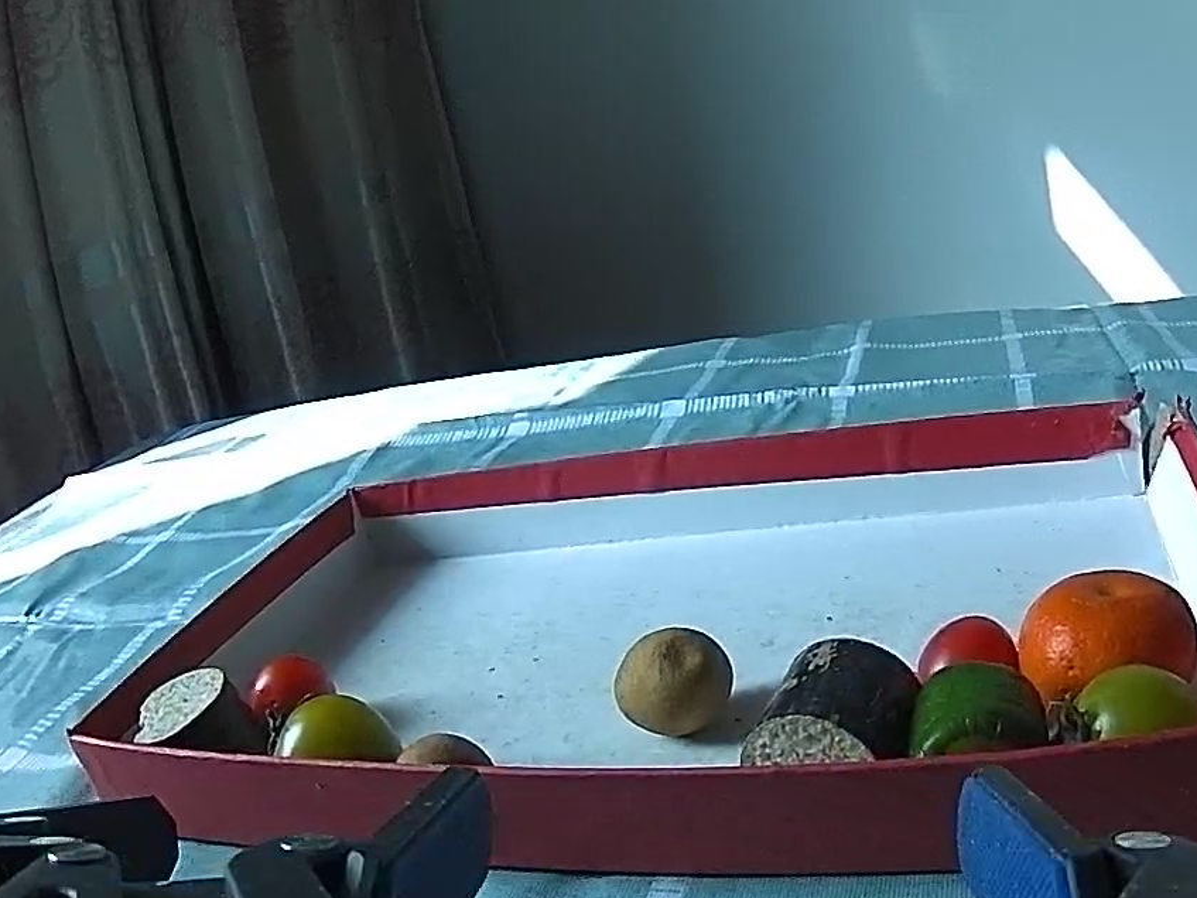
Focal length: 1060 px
Is there a shallow red tray in view? True or false? -> true
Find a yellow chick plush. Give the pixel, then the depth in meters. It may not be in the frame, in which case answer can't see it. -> can't see it
I need the width of the brown round fruit near (673,679). In meters, please. It may not be in the frame, in which case answer can't see it. -> 0.030 metres
